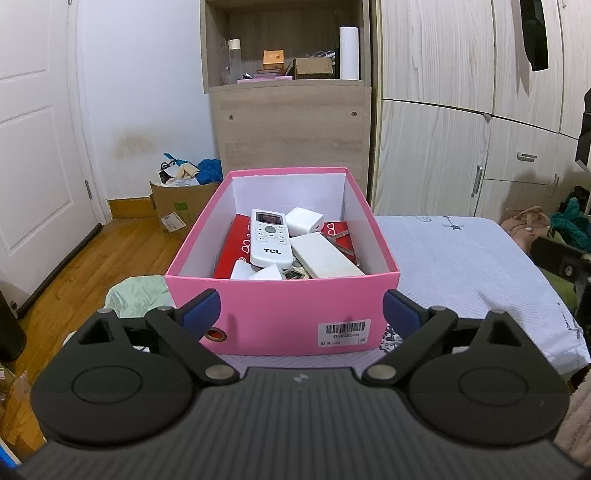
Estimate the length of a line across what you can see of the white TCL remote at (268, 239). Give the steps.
Actual span ≈ 5.5 cm
Edges: (250, 239), (289, 240)
Span in pixels = √((289 - 250)² + (240 - 239)²) = 39 px
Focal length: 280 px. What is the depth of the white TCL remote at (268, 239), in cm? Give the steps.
Depth = focal length × actual span / span in pixels = 280 × 5.5 / 39 = 39.5 cm
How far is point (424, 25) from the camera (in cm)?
53.2
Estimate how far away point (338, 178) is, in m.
0.465
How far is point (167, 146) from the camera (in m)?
1.147
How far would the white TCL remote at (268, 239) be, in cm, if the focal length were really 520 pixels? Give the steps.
Depth = focal length × actual span / span in pixels = 520 × 5.5 / 39 = 73.3 cm
